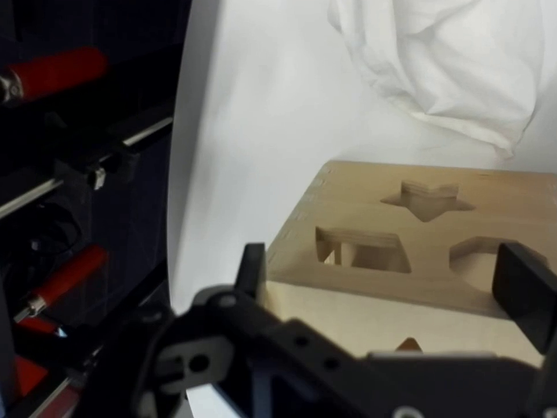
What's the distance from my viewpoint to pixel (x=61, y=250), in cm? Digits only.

50.1

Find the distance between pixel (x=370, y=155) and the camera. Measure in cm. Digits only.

27.4

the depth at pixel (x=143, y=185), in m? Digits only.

1.469

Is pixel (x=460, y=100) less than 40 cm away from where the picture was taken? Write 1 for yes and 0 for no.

1

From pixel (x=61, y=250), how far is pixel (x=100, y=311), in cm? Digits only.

159.4

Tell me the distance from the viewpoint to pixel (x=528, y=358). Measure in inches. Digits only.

5.7

